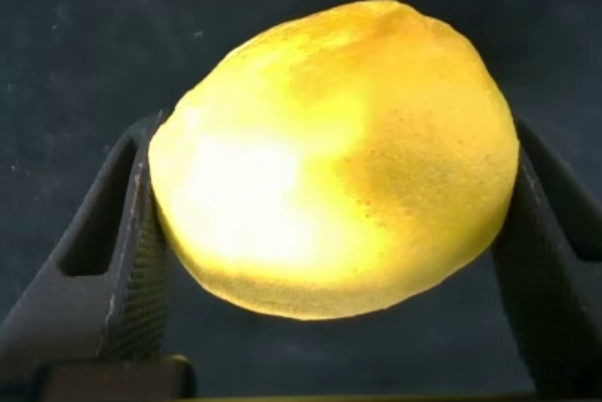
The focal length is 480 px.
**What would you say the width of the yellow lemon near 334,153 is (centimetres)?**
Approximately 6.8 cm

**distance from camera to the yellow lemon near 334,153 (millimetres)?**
Approximately 77 mm

